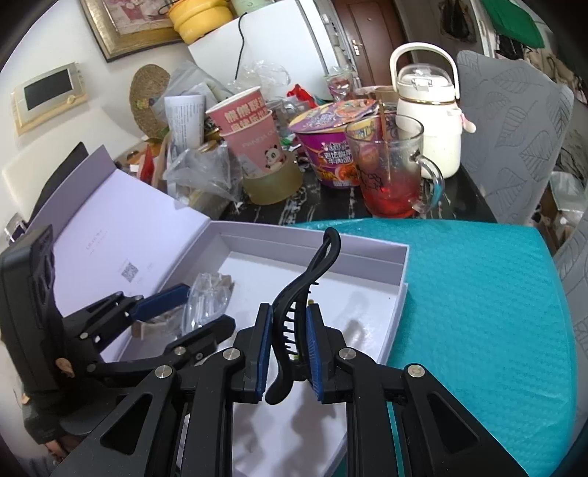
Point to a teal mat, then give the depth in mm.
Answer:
[477, 293], 147 mm

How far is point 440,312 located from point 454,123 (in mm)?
231

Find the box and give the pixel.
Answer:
[400,264]

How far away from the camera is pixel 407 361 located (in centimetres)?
14.5

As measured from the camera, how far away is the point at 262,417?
15.0 centimetres

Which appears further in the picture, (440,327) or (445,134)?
(445,134)

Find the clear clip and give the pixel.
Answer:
(209, 297)

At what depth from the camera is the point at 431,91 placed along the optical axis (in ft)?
0.582

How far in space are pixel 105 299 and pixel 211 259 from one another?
142 mm

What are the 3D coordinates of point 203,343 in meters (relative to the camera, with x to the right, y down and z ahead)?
(-0.053, 0.058, 0.125)

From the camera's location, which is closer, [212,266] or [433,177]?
[433,177]

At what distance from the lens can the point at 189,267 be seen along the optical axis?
0.244m

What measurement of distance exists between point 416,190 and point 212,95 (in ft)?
1.339

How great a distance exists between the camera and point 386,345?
115 mm

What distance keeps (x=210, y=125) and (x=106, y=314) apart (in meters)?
0.412

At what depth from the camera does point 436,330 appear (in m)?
0.149

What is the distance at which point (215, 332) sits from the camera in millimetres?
138

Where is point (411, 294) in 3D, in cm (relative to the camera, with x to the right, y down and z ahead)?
(10.9, 4.0, 17.9)

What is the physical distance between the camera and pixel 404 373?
6.4cm

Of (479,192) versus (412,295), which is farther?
(479,192)

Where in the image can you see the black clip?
(319,257)
